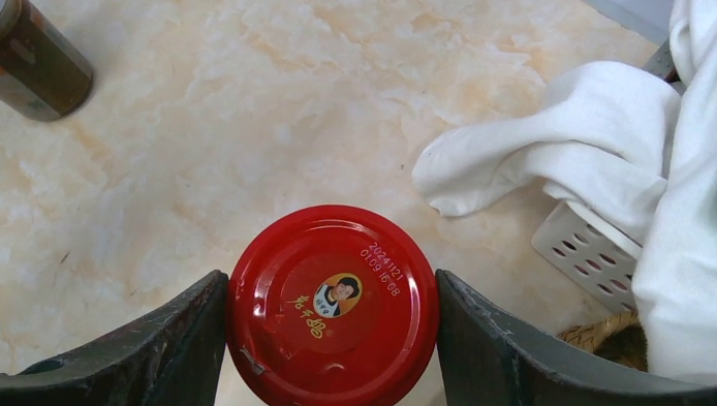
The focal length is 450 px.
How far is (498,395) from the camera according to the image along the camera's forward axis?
8.6 cm

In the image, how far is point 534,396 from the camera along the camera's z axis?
0.231 feet

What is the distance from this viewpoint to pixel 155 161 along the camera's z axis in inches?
12.06

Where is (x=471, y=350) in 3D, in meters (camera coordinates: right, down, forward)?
(0.026, 0.034, 0.103)

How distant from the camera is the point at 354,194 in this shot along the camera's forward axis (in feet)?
0.95

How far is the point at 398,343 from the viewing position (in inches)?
4.93

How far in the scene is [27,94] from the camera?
0.29 m

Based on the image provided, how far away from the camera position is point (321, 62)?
1.073 feet

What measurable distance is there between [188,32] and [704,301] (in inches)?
13.99

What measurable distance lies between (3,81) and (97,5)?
0.393ft

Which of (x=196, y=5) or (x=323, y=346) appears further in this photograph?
(x=196, y=5)

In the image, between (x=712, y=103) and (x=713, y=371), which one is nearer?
(x=713, y=371)

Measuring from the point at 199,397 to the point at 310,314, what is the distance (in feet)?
0.12

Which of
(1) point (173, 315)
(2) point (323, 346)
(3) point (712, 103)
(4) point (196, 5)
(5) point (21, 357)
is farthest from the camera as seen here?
(4) point (196, 5)

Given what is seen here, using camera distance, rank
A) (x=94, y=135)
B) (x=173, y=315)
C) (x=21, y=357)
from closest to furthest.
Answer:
(x=173, y=315), (x=21, y=357), (x=94, y=135)

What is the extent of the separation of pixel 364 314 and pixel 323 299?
13mm

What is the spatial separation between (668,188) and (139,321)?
0.19 metres

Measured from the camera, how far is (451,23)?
333 mm

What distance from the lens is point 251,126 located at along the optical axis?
0.31 metres

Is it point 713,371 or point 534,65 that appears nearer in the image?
point 713,371

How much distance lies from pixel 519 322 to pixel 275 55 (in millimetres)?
285

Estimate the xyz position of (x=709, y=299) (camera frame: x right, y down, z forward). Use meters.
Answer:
(0.124, 0.034, 0.158)

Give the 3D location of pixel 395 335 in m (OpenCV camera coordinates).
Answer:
(0.010, 0.038, 0.126)
